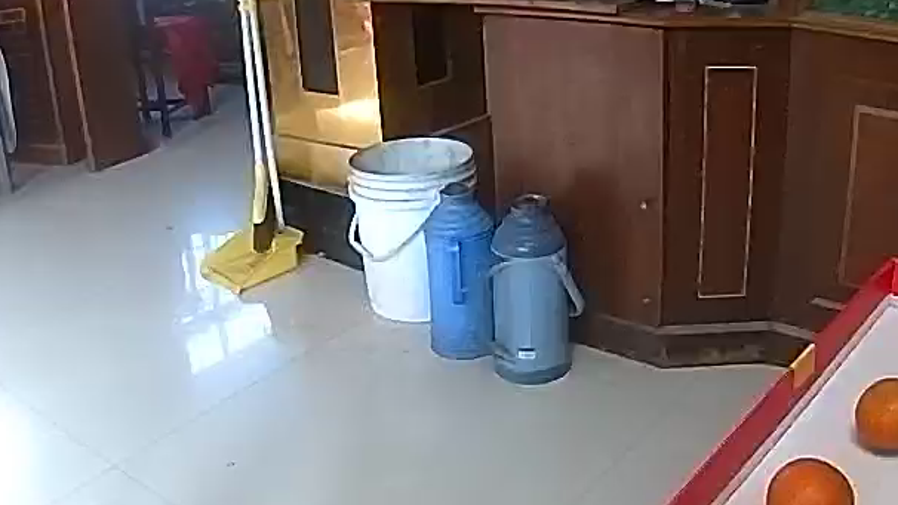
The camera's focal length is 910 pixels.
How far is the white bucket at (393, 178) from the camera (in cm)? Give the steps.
Physical size ≈ 41.8 cm
Edges: (370, 305), (421, 138)
Size in pixels = sqrt((421 - 370)^2 + (305 - 138)^2) = 175 px
Distance from the camera = focal length * physical size / size in pixels = 910 * 41.8 / 175 = 217.4 cm
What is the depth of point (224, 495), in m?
1.61
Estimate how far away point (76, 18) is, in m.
3.26
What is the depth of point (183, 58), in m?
3.79
